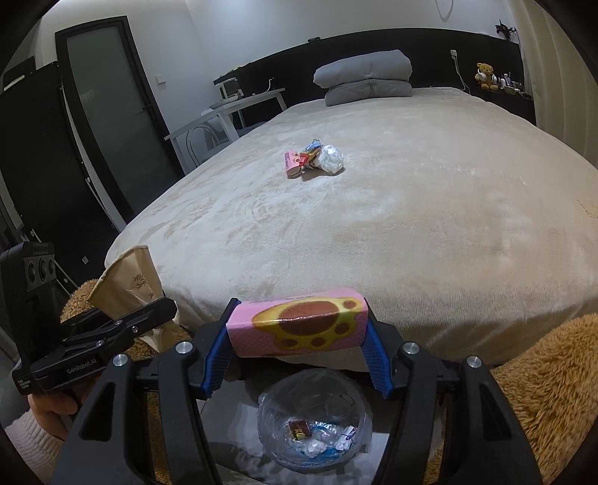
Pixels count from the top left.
Of pixel <424, 295> and pixel <429, 121>, the one with the larger depth is pixel <429, 121>.
Pixel <380, 418> and pixel <152, 154> are 1939 mm apart.
The depth of pixel <380, 418> is 433 mm.
